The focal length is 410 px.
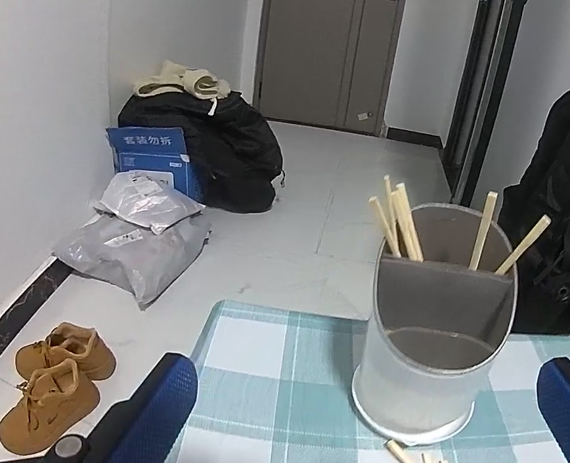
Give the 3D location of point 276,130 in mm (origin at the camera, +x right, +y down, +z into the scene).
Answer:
(-62, -611, 2416)

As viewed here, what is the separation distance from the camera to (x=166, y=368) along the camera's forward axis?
0.100m

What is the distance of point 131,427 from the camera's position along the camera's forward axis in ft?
0.251

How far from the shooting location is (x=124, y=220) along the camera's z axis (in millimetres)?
1165

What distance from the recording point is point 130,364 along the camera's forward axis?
866mm

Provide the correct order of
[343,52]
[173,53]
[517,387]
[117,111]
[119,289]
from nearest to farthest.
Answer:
[517,387] < [119,289] < [117,111] < [173,53] < [343,52]

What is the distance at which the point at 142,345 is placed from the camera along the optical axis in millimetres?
923

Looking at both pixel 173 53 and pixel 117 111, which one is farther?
pixel 173 53

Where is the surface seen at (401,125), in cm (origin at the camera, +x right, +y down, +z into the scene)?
(72.1, -67.9, 243.6)

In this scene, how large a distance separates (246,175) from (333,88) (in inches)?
52.77

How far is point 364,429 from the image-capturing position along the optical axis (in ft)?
1.043

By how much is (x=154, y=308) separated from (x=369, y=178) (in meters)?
1.216

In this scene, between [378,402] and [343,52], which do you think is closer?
[378,402]

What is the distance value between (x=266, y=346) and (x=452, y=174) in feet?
5.977

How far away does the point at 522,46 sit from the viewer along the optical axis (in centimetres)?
97.4

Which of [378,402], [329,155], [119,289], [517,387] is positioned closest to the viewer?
[378,402]

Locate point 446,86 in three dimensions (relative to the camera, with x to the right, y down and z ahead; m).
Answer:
(0.950, -0.903, 2.221)

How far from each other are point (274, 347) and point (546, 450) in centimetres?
29.1

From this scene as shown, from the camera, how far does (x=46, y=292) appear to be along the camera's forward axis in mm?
1015

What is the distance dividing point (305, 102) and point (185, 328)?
6.271ft

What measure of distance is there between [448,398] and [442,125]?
2.390 metres

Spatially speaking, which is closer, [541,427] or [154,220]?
[541,427]

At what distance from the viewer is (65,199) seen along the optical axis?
1086mm
